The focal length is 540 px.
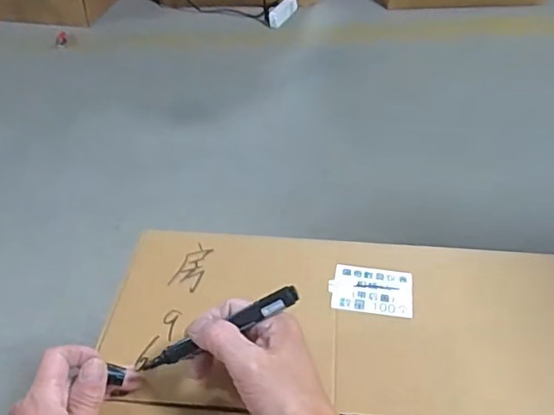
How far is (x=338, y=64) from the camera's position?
5.424 ft

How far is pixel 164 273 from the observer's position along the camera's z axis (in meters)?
0.565

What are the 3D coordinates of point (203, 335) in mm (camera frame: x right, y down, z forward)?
(-54, 95, 397)

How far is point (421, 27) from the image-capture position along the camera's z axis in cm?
209.0

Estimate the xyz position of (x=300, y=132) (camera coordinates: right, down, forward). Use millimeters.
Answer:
(61, -195, 1396)

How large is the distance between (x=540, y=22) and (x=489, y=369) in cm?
183.0

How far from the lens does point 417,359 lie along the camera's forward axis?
49.3 cm

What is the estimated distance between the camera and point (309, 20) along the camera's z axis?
1996mm

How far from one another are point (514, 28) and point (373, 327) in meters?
1.810

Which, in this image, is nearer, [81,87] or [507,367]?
[507,367]

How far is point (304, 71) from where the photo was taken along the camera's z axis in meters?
1.653

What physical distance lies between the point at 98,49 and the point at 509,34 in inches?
57.83

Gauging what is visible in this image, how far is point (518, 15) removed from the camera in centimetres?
200.0

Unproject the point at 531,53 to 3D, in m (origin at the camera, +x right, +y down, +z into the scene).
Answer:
(0.909, -0.550, 1.922)

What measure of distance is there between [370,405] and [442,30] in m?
1.892

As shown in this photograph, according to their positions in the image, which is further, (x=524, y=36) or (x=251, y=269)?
(x=524, y=36)

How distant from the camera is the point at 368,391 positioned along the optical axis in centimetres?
46.7

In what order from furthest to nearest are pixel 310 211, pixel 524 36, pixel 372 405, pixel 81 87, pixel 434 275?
pixel 524 36
pixel 81 87
pixel 310 211
pixel 434 275
pixel 372 405

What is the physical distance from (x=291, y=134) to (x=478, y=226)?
0.516m

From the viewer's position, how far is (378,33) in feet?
6.679

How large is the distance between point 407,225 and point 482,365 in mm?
737

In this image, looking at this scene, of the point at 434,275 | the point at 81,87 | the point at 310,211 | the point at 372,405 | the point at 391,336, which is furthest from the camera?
the point at 81,87

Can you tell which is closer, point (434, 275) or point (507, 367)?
point (507, 367)
